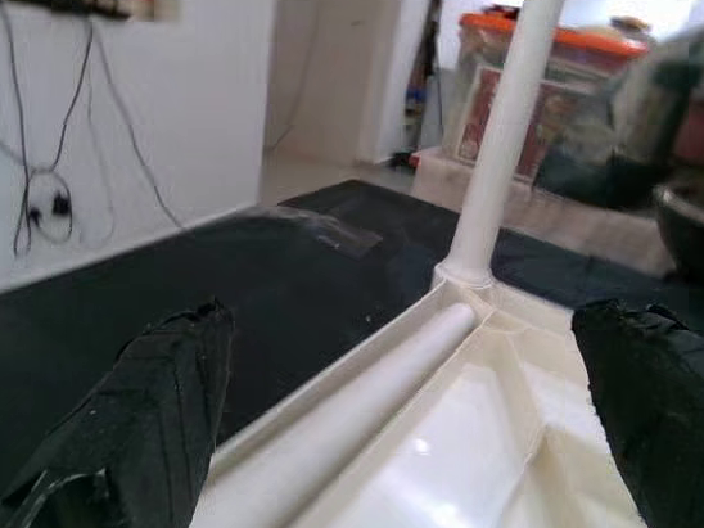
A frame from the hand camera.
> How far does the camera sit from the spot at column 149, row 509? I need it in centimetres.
about 6.7 centimetres
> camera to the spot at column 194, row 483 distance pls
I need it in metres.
about 0.081 metres
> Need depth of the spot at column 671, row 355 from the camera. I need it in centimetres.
about 7.7 centimetres
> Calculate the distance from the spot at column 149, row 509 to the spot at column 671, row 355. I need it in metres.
about 0.077 metres
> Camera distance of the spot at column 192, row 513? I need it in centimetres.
about 8.1 centimetres
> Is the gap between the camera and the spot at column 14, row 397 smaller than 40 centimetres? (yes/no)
yes
